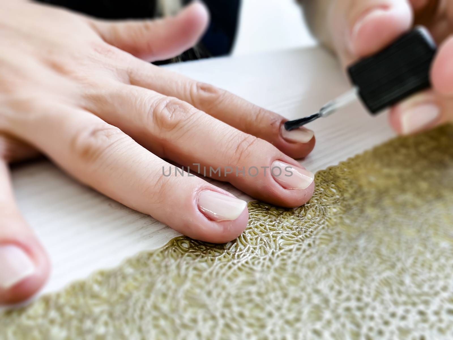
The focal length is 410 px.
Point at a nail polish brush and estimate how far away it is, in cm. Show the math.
Position in the image: (385, 76)
Edge pixels: (287, 129), (435, 45)
Apparent size = sqrt((435 - 287)^2 + (129 - 45)^2) = 170 px
Physical size: about 5.6 cm
Depth = focal length * physical size / apparent size = 410 * 5.6 / 170 = 13.5 cm
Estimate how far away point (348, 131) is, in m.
0.170
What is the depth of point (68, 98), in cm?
12.8
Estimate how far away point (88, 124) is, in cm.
12.8
